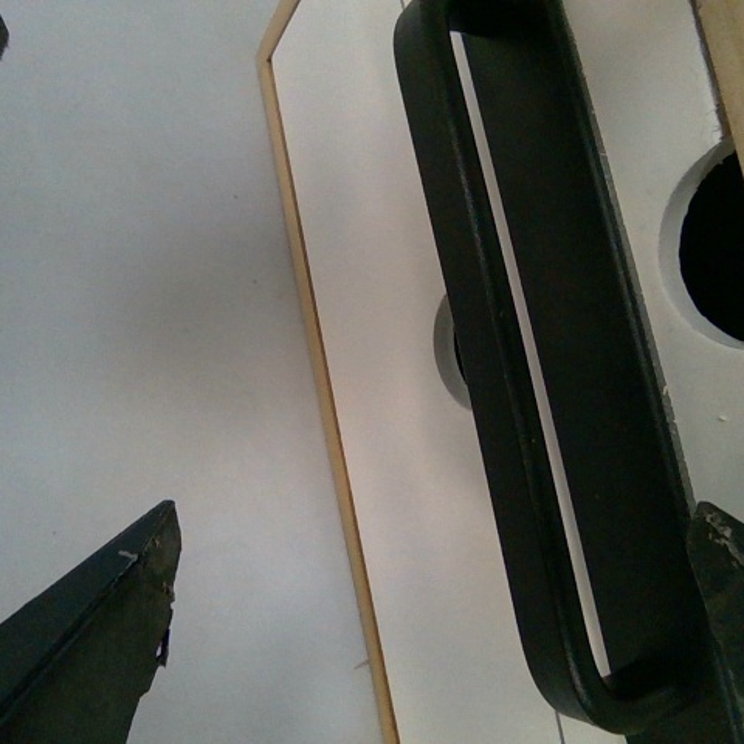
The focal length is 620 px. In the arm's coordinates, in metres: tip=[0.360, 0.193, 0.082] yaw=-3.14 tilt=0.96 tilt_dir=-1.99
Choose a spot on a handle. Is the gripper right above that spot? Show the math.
Handle: at (496, 388)
Going straight down, the gripper lands at: (169, 552)
Offset right in the image ≈ 0.021 m
Offset up in the image ≈ 0.027 m
Image right, in the arm's axes = (cos(yaw), sin(yaw)) = (cos(-3.14), sin(-3.14)) = (-1.000, -0.002)
Image up, in the arm's axes = (-sin(yaw), cos(yaw)) = (0.002, -1.000)
Move = offset right * image right + offset up * image up = 0.021 * (-1.000, -0.002) + 0.027 * (0.002, -1.000) = (-0.021, -0.027) m
Target = tip + move = (0.360, 0.193) + (-0.021, -0.027) = (0.339, 0.166) m
Distance to move = sqrt((-0.021)^2 + (-0.027)^2) = 0.034 m
Lined up (within 0.02 m)? 0.034 >= 0.02, so no
